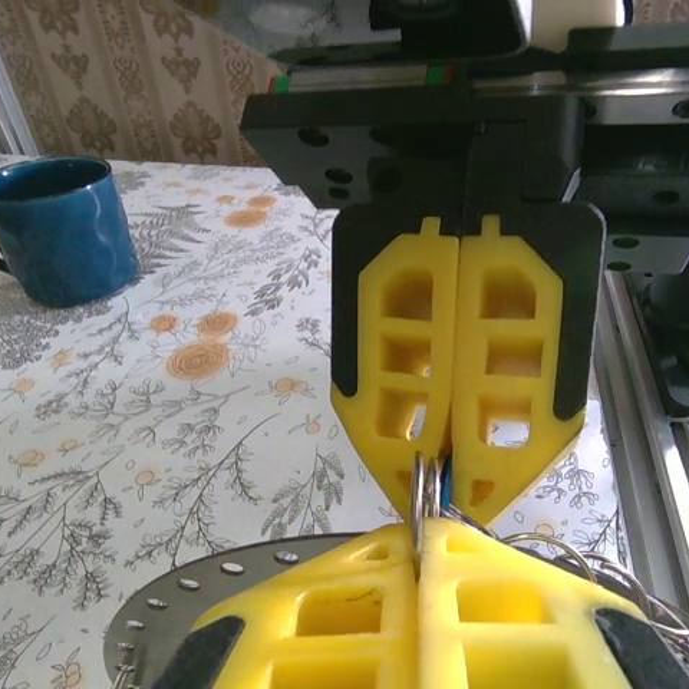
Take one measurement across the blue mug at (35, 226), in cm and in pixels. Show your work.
Actual size: about 11.3 cm
Edges: (19, 162), (57, 308)
Apparent size = sqrt((57 - 19)^2 + (308 - 162)^2) = 151 px
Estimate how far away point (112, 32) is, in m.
0.633
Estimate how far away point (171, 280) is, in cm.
44.3
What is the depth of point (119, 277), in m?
0.425
